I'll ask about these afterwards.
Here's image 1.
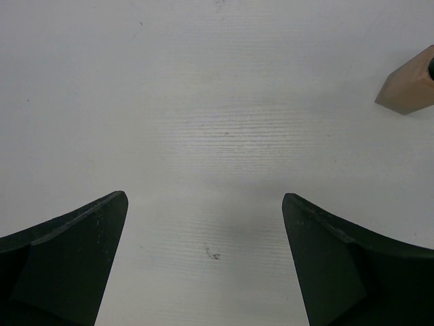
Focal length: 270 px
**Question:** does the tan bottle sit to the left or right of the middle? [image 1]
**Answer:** right

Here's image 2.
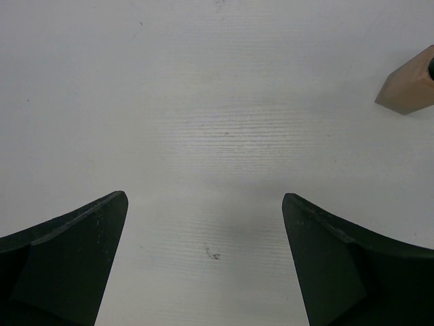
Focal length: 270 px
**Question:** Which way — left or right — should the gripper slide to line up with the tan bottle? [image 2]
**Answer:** right

